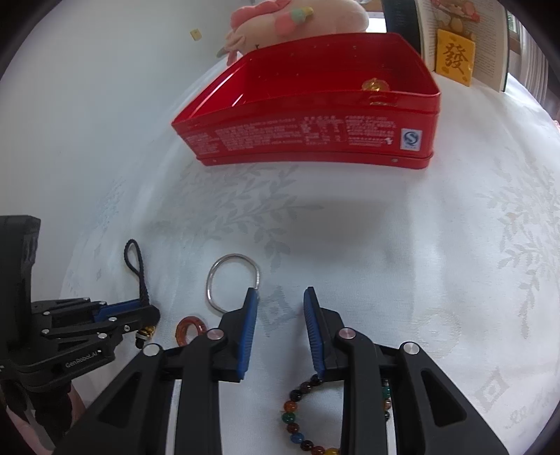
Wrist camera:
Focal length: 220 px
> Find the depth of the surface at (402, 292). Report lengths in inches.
4 inches.
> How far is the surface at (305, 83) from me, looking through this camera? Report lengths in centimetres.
26 centimetres.
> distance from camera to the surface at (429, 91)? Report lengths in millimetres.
110 millimetres.
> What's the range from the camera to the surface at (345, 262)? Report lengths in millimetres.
133 millimetres.
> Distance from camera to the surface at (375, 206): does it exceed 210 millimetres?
No.
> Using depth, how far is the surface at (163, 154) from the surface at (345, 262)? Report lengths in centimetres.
34 centimetres.
